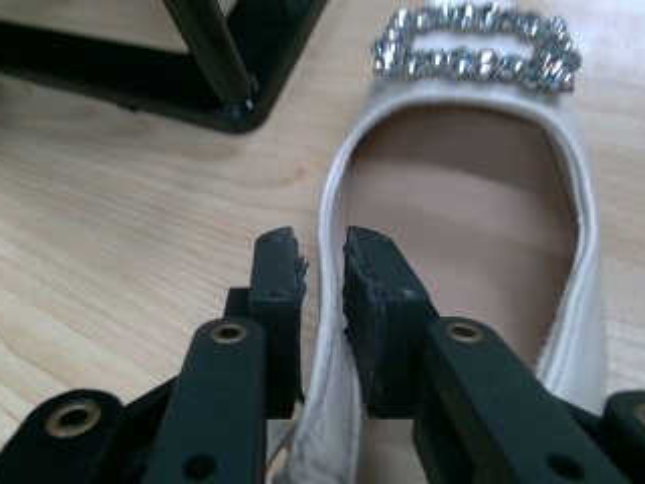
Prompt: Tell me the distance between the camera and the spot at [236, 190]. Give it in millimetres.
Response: 177

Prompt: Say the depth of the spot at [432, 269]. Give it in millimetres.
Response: 148

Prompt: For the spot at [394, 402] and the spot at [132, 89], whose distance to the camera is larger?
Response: spot at [132, 89]

